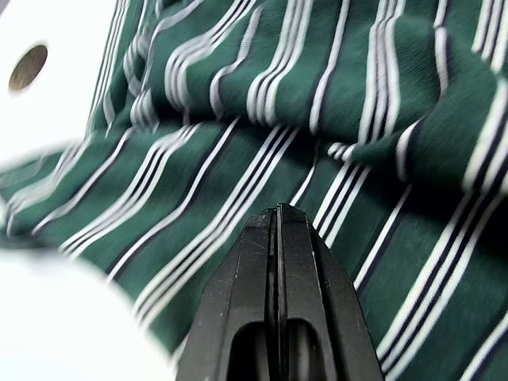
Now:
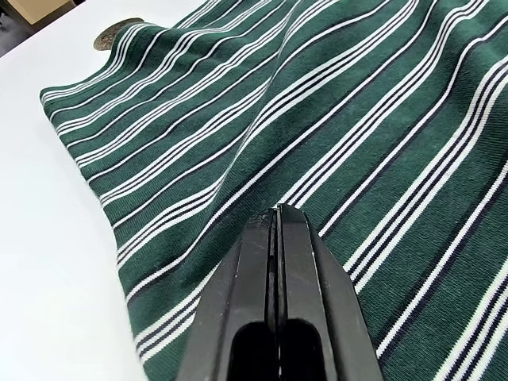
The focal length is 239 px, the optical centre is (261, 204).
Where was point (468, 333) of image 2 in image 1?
[451, 290]
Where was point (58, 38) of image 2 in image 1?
out of view
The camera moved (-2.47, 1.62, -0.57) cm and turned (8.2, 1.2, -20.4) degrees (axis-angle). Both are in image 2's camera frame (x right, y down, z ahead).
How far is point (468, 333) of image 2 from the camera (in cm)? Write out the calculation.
Same point in image 1: (451, 290)
Lens distortion: small
Corrected for the turn = (451, 290) rotated by (-8.2, -1.2, 20.4) degrees = (408, 395)
Shift in y = 395 - 333 = 62 px
Pixels from centre = 395 - 204 = 191 px
Depth = (focal length · move down - pixels from centre · move ahead) / shift = (239 · 1.62 - 191 · (-0.57)) / 62 = (387.18 - (-108.87)) / 62 = 496.05 / 62 = 8.0 cm
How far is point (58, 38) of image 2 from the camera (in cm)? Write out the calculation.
Same point in image 1: out of view, so can't triangulate
Estimated depth ≈ 28.8 cm
